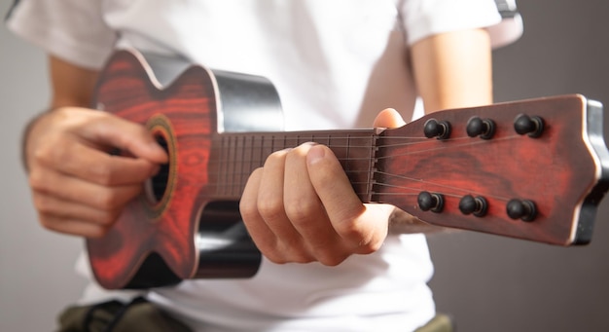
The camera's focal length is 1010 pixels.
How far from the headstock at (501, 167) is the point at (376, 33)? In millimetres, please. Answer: Roughly 336 mm.
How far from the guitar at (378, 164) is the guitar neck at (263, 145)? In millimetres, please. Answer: Roughly 130 mm.
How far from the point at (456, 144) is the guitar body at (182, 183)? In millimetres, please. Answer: Roughly 321 mm.
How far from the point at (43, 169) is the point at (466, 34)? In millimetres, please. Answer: Roughly 401 mm.
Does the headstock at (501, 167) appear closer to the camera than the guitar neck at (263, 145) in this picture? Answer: yes
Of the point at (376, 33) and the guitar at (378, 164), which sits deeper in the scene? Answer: The point at (376, 33).
